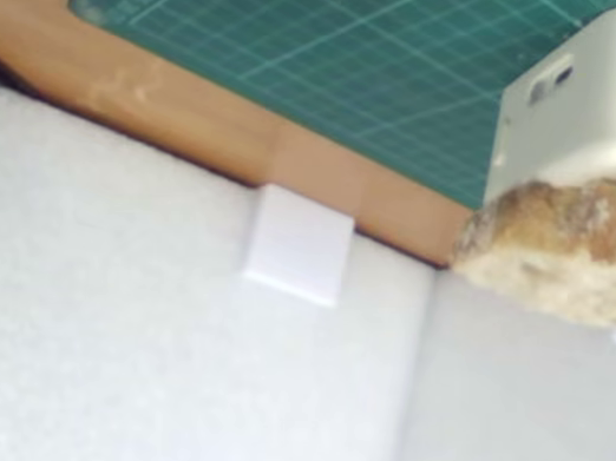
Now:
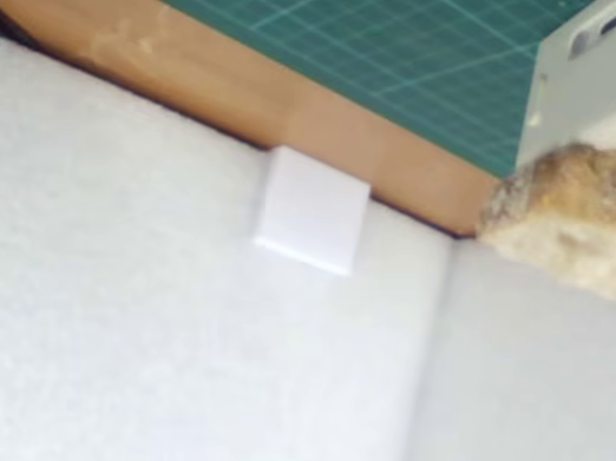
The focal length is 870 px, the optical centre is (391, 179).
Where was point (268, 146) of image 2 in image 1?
[256, 184]
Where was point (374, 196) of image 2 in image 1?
[358, 230]
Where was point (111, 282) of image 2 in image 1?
[109, 315]
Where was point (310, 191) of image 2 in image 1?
[298, 226]
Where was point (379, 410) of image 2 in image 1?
[366, 434]
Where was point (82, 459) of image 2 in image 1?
out of view
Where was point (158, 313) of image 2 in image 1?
[154, 344]
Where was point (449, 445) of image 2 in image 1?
out of view
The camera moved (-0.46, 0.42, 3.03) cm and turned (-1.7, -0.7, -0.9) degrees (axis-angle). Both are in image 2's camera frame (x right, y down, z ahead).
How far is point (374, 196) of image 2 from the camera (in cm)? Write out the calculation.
Same point in image 1: (358, 230)
Lens distortion: small
With the camera's turn undone = (358, 230) rotated by (1.7, 0.7, 0.9) degrees = (368, 204)
Disparity in y = 204 - 196 = 8 px, too small to triangulate
Depth ≈ 57.2 cm
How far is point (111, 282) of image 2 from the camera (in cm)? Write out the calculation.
Same point in image 1: (109, 315)
Lens distortion: small
With the camera's turn undone = (109, 315) rotated by (1.7, 0.7, 0.9) degrees = (120, 284)
Disparity in x = 120 - 111 = 9 px, too small to triangulate
Depth ≈ 46.5 cm
